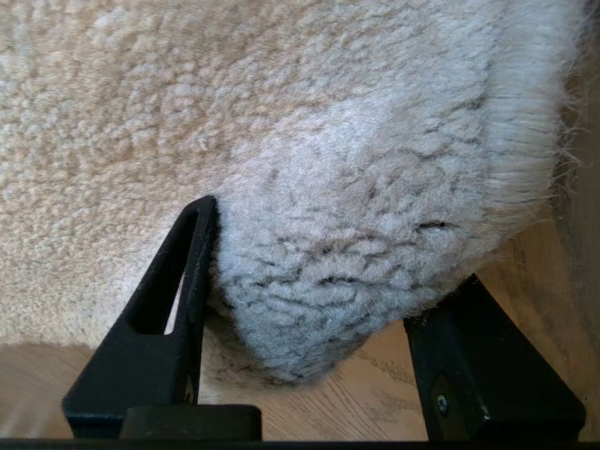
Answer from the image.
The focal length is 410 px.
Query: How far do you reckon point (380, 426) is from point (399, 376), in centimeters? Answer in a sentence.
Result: The straight-line distance between point (380, 426) and point (399, 376) is 9.5 centimeters.
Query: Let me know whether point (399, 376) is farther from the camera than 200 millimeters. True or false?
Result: True.
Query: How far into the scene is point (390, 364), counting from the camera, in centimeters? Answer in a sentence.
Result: From where the picture was taken, point (390, 364) is about 23.0 centimeters away.
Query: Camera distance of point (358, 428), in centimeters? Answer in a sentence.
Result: The camera is separated from point (358, 428) by 31.9 centimeters.
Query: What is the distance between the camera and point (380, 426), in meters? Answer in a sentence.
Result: The z-distance from the camera to point (380, 426) is 0.307 meters.
